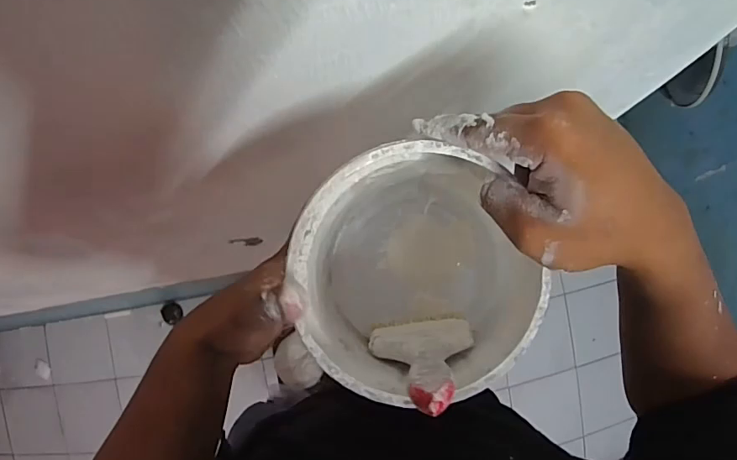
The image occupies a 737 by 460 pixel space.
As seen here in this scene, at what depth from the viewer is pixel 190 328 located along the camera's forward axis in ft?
1.012

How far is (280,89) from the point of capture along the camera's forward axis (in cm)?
30.4

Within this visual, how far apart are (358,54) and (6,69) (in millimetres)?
186

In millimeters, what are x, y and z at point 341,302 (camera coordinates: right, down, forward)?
(-21, 58, 412)

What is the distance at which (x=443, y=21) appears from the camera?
0.261m

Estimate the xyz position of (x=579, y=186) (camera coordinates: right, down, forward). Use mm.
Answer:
(96, -19, 219)

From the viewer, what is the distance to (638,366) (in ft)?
1.039

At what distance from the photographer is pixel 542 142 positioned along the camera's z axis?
0.728ft

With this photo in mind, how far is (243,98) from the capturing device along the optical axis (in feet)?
0.994

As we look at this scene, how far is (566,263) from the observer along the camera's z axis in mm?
238

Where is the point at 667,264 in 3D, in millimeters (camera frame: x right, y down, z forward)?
(152, 17, 230)

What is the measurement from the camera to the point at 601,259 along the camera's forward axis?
0.235 metres

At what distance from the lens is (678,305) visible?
24.5 cm
